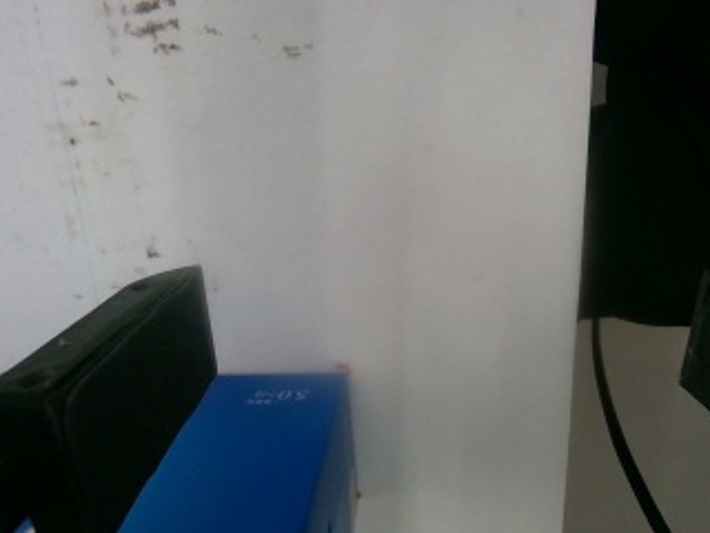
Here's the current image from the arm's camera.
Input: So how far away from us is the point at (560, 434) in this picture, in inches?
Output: 12.1 inches
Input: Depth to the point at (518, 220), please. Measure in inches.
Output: 10.8 inches
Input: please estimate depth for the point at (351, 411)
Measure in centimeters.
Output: 31.7 centimeters
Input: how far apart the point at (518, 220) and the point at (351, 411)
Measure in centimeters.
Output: 16.1 centimeters
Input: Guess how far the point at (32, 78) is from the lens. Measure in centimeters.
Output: 28.4 centimeters
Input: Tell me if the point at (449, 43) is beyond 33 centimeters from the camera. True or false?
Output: False
